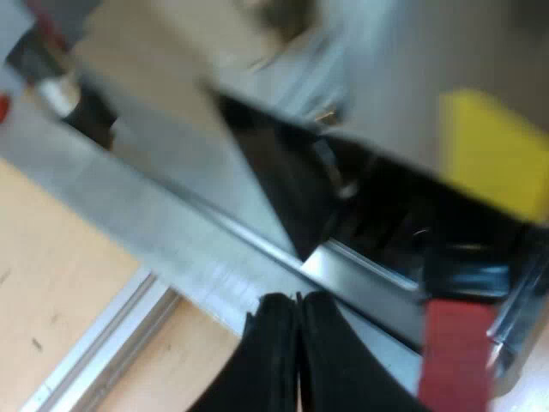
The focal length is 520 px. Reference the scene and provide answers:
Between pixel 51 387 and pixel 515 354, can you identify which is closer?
pixel 515 354

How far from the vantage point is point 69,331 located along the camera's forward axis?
0.378 meters

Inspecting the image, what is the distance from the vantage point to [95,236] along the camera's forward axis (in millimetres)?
409

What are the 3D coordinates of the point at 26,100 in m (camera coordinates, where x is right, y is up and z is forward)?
(-0.204, 0.095, 0.420)

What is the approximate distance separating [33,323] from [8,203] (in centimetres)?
11.3

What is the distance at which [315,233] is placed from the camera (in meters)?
0.313

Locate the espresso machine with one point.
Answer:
(283, 120)

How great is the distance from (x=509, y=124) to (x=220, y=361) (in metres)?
0.279

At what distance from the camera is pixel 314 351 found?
9.0 cm

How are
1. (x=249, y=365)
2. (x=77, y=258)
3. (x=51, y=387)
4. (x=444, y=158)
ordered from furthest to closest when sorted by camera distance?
(x=77, y=258) → (x=51, y=387) → (x=444, y=158) → (x=249, y=365)

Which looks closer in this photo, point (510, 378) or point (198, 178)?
point (510, 378)

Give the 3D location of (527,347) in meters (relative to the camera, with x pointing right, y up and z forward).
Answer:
(0.132, -0.068, 0.280)

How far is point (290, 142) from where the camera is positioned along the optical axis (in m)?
0.239

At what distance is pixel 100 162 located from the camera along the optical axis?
379 mm

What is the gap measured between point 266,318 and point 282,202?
0.172 metres

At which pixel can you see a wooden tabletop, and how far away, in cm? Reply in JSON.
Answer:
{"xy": [51, 275], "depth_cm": 40.1}

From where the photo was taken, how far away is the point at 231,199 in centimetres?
31.8

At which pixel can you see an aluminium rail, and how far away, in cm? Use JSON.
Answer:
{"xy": [103, 352], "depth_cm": 34.1}

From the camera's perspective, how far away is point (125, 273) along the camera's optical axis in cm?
38.9

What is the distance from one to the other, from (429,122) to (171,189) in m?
0.254
